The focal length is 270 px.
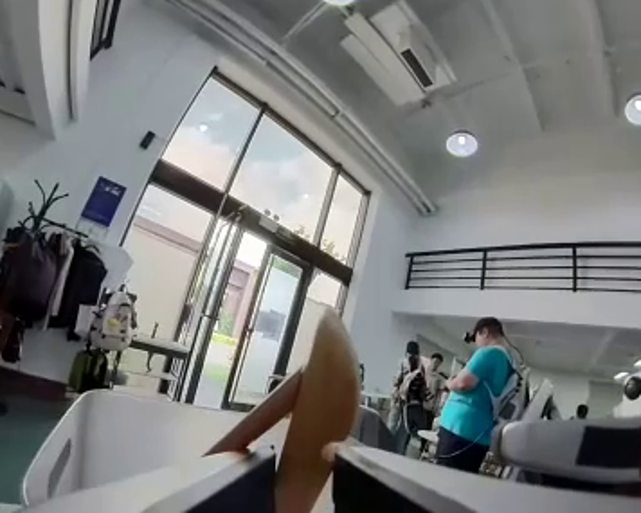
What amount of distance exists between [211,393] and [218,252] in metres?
1.753

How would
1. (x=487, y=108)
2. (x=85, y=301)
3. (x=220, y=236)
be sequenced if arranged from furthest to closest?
(x=487, y=108) → (x=220, y=236) → (x=85, y=301)

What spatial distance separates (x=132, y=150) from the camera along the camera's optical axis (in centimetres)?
244.7

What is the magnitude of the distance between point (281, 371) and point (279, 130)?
11.996 ft

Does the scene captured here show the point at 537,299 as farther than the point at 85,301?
Yes

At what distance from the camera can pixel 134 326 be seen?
7.043ft

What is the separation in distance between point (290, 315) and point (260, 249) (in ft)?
3.421

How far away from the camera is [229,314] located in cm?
325.2

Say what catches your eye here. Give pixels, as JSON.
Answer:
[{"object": "light wooden clothes hanger", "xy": [319, 396]}]

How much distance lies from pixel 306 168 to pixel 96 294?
352.1cm

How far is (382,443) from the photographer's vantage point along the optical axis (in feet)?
4.605

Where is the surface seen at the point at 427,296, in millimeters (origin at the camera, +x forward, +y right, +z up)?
(4827, 1982, -681)

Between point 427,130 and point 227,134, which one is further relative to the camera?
point 427,130

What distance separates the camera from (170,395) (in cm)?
247.8

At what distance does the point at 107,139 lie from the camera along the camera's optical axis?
2266 mm

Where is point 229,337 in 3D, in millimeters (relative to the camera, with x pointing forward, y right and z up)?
(3202, -1154, -1001)

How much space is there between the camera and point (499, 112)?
446.0 cm

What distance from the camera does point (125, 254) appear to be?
218.4 centimetres
